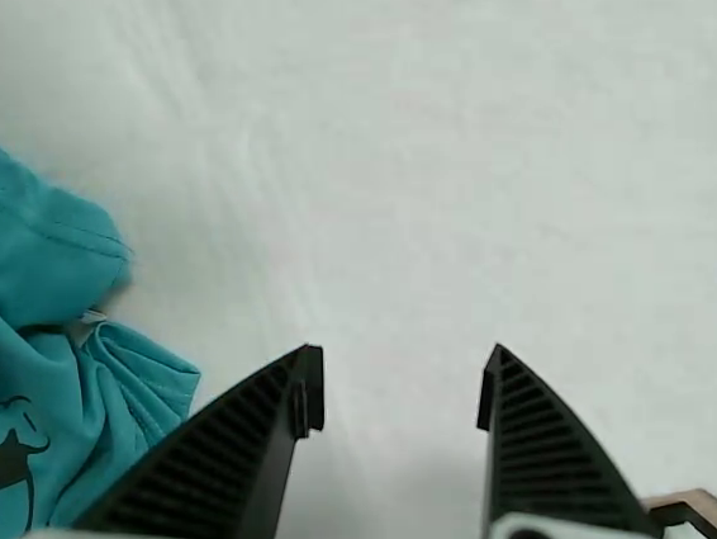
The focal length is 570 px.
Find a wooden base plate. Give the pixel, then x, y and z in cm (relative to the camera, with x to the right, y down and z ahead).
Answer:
(692, 505), at (13.5, 9.5, 23.2)

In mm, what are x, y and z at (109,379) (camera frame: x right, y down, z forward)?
(-103, 45, 234)

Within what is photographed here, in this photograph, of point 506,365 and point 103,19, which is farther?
point 103,19

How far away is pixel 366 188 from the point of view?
220 mm

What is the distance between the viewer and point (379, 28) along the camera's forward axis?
0.208 m

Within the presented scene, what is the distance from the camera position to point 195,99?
0.724ft

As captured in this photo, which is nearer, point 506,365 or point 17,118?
point 506,365

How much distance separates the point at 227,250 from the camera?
23.2 centimetres

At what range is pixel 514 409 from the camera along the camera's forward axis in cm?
10.5

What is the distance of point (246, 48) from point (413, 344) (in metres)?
0.130

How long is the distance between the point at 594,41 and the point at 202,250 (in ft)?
0.539

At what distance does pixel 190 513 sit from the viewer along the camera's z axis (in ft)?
0.270

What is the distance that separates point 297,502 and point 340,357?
73 millimetres

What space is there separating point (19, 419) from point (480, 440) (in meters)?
0.195

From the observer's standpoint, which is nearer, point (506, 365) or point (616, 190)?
point (506, 365)

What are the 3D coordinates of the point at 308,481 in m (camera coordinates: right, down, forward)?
(-0.022, 0.093, 0.249)

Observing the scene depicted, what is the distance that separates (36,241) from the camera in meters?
0.210

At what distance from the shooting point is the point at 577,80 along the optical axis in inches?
8.01
